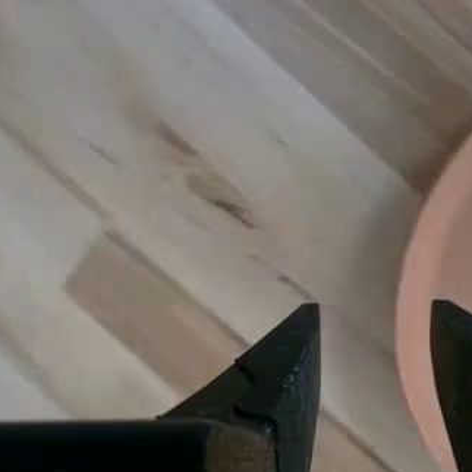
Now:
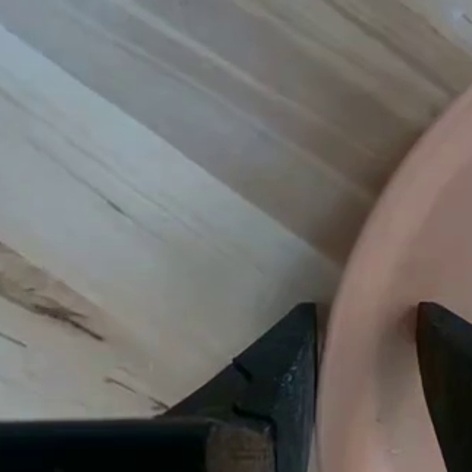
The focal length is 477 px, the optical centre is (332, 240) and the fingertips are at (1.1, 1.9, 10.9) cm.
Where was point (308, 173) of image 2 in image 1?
[406, 130]
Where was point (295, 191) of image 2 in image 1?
[396, 141]
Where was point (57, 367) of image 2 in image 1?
[219, 243]
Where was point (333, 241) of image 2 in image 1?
[418, 180]
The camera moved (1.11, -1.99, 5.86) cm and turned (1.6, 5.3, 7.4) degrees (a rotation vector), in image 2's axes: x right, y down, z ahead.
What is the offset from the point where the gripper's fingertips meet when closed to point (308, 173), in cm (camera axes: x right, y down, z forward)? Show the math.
Same point in image 1: (406, 130)
Lens distortion: small
Without the rotation = (406, 130) rotated by (-1.6, -5.3, -7.4) degrees = (347, 139)
Parallax in x = 347 - 308 = 39 px
Pixels from centre = 347 - 332 = 15 px
Depth = (focal length · move right - pixels from centre · move ahead) / parallax = (477 · 1.11 - 15 · 5.86) / 39 = (529.47 - 87.9) / 39 = 441.57 / 39 = 11.3 cm
Right of the camera = (x - centre x) · depth / focal length = (308 - 332) · 11.3 / 477 = -0.6 cm
Down from the camera = (y - centre y) · depth / focal length = (173 - 240) · 11.3 / 477 = -1.6 cm
From the fingertips = (right, down, depth) - fingertips = (-0.6, -1.6, 11.3) - (1.1, 1.9, 10.9) = (-1.7, -3.5, 0.4) cm
If I closed now, would that point be between the fingertips? no
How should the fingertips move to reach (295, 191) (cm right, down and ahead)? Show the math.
Same point in image 1: (396, 141)
Lens distortion: small
Without the rotation = (396, 141) rotated by (-1.6, -5.3, -7.4) degrees = (339, 151)
Parallax in x = 339 - 295 = 44 px
Pixels from centre = 339 - 332 = 7 px
Depth = (focal length · move right - pixels from centre · move ahead) / parallax = (477 · 1.11 - 7 · 5.86) / 44 = (529.47 - 41.02) / 44 = 488.45 / 44 = 11.1 cm
Right of the camera = (x - centre x) · depth / focal length = (295 - 332) · 11.1 / 477 = -0.9 cm
Down from the camera = (y - centre y) · depth / focal length = (191 - 240) · 11.1 / 477 = -1.1 cm
From the fingertips = (right, down, depth) - fingertips = (-0.9, -1.1, 11.1) - (1.1, 1.9, 10.9) = (-2.0, -3.0, 0.2) cm
If I closed now, would that point be between the fingertips? no
